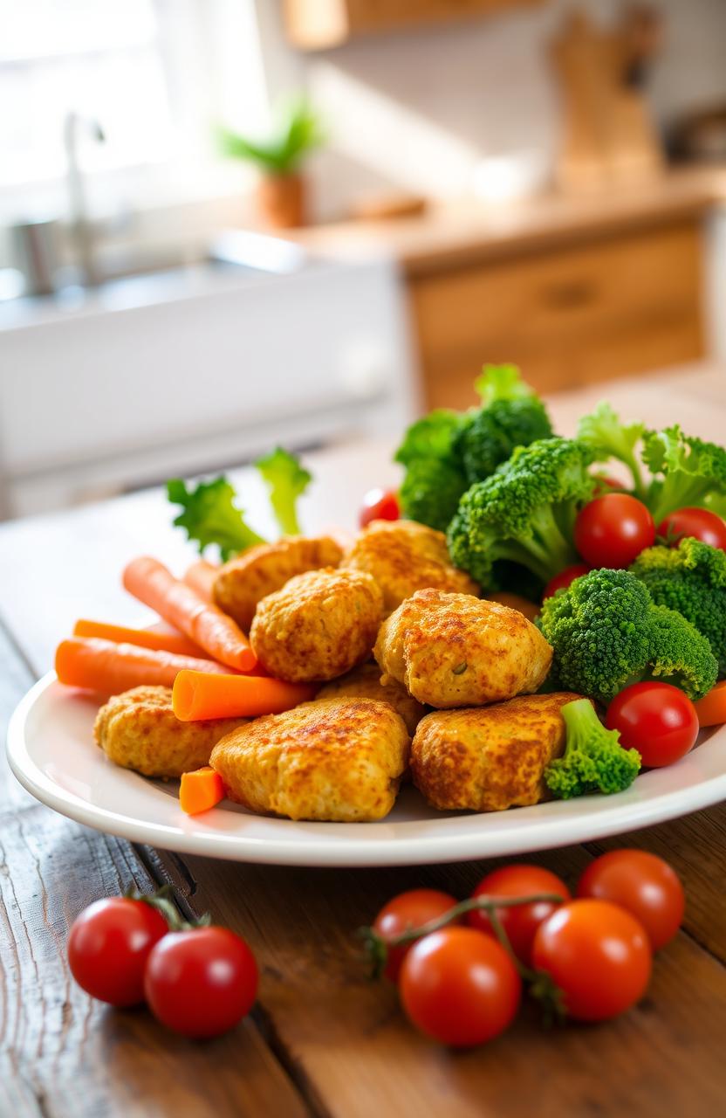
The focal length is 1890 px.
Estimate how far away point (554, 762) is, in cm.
48.8
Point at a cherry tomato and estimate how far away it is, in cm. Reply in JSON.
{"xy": [594, 957], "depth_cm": 43.5}
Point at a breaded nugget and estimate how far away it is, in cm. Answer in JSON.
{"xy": [318, 762], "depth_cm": 49.0}
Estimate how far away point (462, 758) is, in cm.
48.4
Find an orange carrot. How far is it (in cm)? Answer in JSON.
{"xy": [120, 665], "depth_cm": 58.9}
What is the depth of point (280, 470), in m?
0.695
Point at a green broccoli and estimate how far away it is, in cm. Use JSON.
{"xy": [622, 638], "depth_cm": 51.7}
